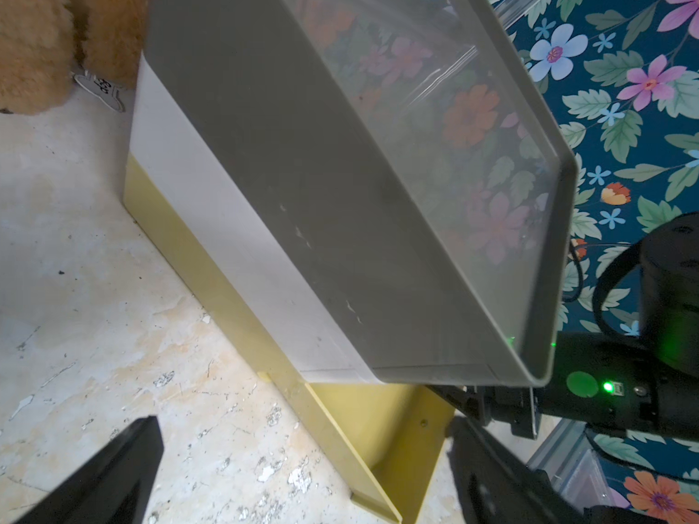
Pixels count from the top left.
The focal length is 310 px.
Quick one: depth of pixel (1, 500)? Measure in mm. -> 149
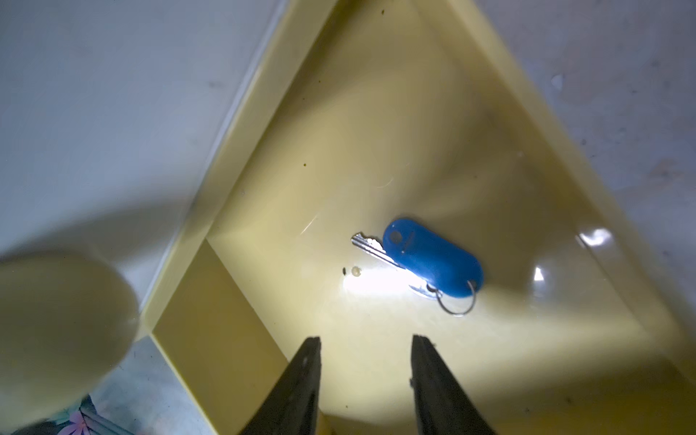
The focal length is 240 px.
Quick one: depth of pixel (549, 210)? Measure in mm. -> 97
